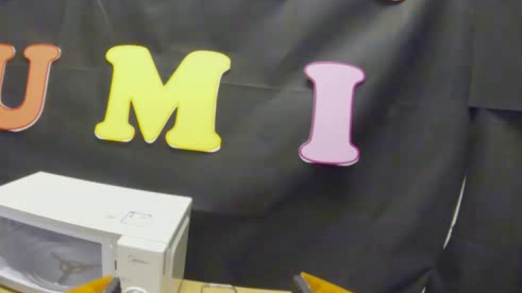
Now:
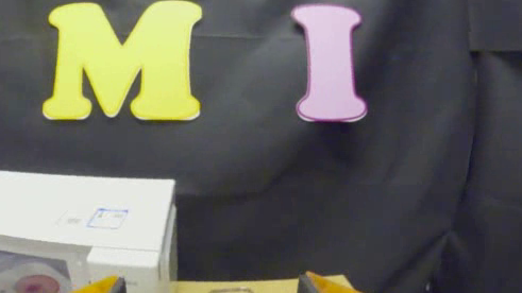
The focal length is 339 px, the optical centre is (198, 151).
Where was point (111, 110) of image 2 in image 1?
[149, 137]
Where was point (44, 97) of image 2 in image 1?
[97, 120]
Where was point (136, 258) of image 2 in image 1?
[153, 246]
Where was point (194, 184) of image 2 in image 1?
[209, 203]
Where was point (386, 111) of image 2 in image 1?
[380, 158]
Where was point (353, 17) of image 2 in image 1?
[357, 75]
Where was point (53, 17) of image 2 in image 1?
[110, 55]
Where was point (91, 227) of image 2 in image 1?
[123, 223]
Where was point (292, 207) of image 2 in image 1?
[288, 231]
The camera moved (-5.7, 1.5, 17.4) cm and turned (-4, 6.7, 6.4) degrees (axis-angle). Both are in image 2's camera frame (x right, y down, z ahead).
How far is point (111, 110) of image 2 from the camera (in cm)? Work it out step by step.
In image 1: (149, 137)
Lens distortion: too large to triangulate
Estimated depth ≈ 72.7 cm
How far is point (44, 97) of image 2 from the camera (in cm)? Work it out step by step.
In image 1: (97, 120)
Lens distortion: too large to triangulate
Estimated depth ≈ 68.7 cm
